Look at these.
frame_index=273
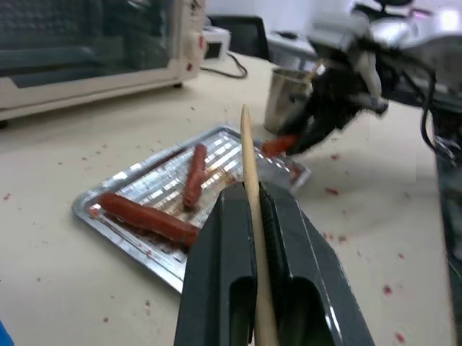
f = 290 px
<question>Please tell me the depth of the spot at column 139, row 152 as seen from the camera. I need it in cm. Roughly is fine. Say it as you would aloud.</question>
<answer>thirty-two centimetres</answer>
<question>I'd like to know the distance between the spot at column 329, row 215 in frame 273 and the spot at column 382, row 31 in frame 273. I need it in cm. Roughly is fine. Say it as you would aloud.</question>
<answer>twenty-one centimetres</answer>
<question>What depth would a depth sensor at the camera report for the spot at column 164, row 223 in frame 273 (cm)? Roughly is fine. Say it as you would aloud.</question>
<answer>twenty-two centimetres</answer>
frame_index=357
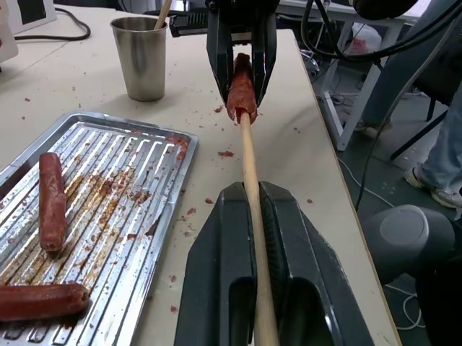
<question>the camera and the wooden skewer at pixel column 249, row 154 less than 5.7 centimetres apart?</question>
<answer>nope</answer>
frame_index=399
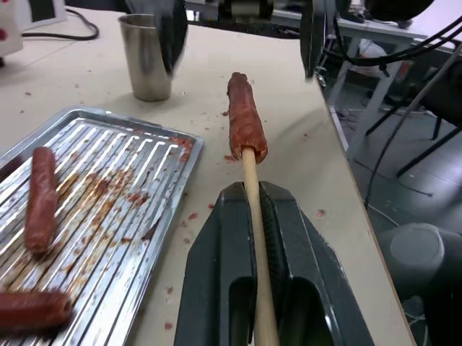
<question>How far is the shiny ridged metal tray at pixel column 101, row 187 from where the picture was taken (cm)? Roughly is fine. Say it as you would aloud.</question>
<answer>twenty-two centimetres</answer>
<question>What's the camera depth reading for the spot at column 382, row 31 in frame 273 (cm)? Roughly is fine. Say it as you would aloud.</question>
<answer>thirty centimetres</answer>
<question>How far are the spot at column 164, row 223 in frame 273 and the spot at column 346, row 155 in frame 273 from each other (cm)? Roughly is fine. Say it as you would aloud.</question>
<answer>twenty-nine centimetres</answer>
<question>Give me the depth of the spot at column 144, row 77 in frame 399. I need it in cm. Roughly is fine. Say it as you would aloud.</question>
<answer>thirty-four centimetres</answer>
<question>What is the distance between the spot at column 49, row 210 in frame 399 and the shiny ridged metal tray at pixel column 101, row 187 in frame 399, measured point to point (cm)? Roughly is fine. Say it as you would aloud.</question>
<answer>four centimetres</answer>
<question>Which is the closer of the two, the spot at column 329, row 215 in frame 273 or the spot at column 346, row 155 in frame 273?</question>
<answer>the spot at column 329, row 215 in frame 273</answer>
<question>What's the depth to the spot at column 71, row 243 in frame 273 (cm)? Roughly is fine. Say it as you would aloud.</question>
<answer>twenty centimetres</answer>
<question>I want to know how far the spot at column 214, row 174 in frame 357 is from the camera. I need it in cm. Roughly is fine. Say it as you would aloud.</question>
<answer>twenty-six centimetres</answer>
